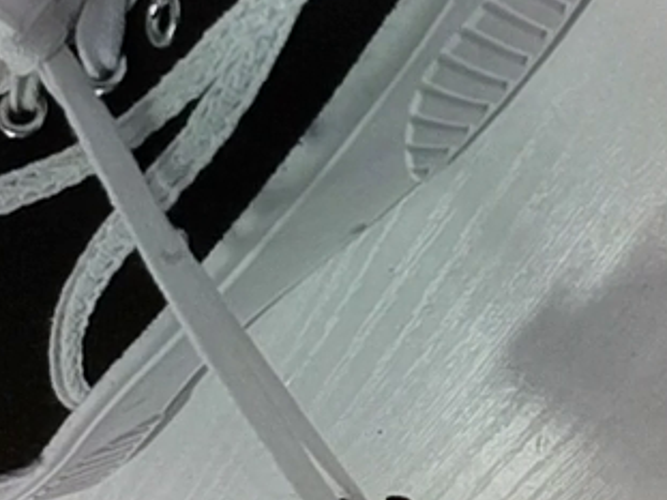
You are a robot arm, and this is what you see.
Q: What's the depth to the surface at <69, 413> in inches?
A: 4.8
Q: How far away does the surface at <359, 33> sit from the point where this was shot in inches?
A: 3.4
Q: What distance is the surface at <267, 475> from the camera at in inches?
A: 6.3
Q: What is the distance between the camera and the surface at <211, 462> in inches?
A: 6.6
